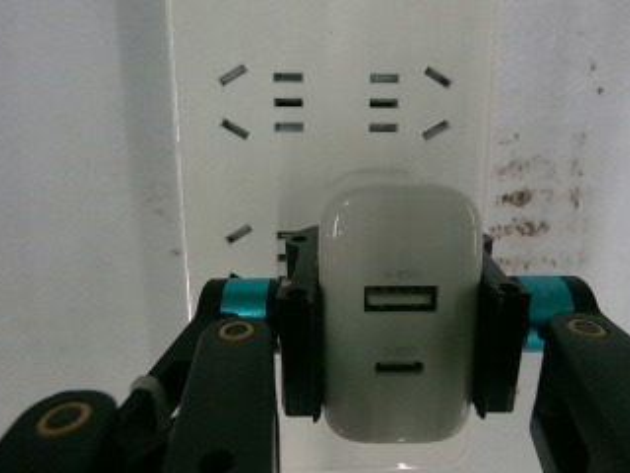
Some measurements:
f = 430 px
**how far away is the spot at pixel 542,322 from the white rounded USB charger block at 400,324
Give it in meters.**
0.027 meters

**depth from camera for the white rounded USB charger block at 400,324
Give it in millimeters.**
82 millimeters

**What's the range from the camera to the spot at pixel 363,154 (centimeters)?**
11.6 centimeters

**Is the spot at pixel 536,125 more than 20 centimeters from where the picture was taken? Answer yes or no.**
no

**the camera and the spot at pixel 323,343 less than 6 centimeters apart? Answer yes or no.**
no

